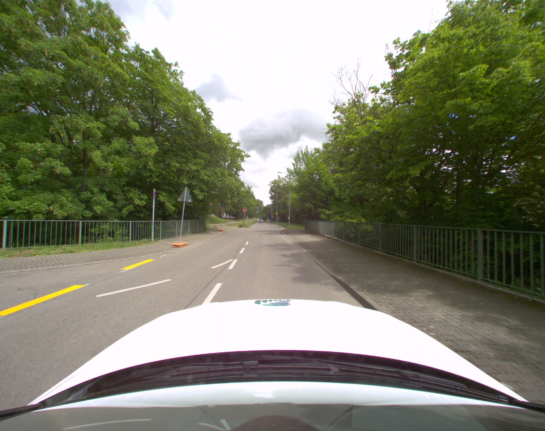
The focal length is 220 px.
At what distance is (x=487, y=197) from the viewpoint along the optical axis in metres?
5.93

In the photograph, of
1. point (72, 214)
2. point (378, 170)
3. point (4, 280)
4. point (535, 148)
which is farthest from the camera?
point (72, 214)

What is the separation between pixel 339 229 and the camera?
1351 centimetres

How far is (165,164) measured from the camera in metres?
14.3

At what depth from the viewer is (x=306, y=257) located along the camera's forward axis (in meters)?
8.21

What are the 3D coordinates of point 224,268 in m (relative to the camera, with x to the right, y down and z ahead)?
(-1.46, 1.58, 6.74)

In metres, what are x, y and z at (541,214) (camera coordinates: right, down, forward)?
(5.42, -0.01, 4.54)

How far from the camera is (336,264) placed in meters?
6.78

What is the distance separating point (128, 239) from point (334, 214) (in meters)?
14.0

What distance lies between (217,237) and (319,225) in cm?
821

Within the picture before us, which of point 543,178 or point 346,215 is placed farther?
point 346,215

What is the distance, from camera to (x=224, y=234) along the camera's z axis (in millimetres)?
19245

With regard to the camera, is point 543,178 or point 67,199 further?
point 67,199

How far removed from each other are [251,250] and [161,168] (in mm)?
9103

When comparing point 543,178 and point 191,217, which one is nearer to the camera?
point 543,178

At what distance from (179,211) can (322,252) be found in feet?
43.5

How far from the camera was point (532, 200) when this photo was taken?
14.9 feet

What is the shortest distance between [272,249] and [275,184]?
5519cm

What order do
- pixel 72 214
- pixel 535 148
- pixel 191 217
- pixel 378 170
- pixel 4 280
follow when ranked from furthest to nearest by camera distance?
pixel 191 217 > pixel 72 214 > pixel 378 170 > pixel 535 148 > pixel 4 280

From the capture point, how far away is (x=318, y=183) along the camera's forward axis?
19.5 meters

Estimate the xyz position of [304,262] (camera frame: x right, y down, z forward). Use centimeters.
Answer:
(106, 156, 753)

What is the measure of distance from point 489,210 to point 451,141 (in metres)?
2.91

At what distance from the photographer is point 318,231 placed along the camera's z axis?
61.3ft
